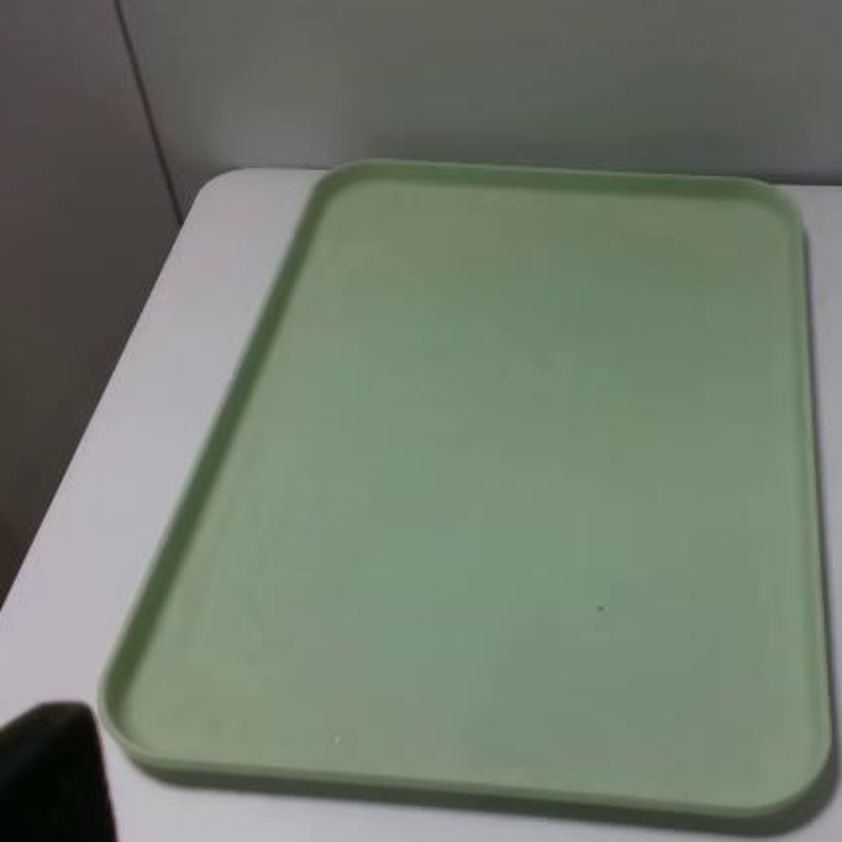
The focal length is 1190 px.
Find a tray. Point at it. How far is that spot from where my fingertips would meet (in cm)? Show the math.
Where the fingertips would meet: at (591, 773), depth ≈ 12.4 cm
Tray: at (493, 542), depth ≈ 50.3 cm
Forward = object depth - fingertip depth = 50.3 - 12.4 = 37.9 cm
Right of the fingertips ≈ -3.1 cm
Down from the fingertips ≈ -0.4 cm
Straight-line distance = √(forward² + right² + down²) = √(37.9² + (-3.1)² + (-0.4)²) = 38.0 cm
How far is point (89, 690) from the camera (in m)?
0.46
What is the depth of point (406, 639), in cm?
47.0
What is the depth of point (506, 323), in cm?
59.8
